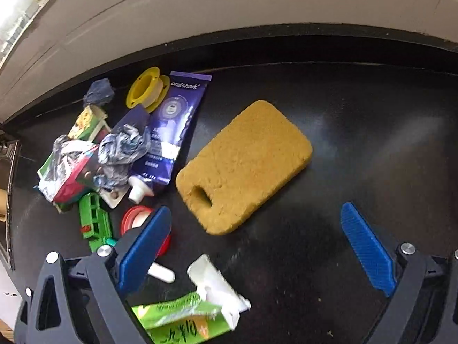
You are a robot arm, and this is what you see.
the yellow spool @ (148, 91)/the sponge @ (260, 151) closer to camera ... The sponge
